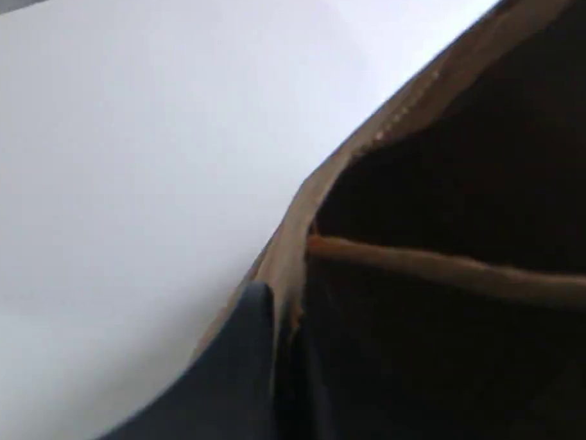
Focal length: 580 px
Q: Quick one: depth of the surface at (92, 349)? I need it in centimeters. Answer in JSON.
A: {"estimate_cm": 39.2}
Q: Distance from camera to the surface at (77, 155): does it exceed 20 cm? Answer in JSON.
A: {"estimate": true}
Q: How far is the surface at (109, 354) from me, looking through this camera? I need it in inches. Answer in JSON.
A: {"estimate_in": 15.5}
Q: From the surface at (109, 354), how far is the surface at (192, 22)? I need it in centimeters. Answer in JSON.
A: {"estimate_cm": 26.0}
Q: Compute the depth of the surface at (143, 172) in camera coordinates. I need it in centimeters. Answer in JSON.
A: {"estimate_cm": 42.3}
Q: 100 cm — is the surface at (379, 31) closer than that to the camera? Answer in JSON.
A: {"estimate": true}
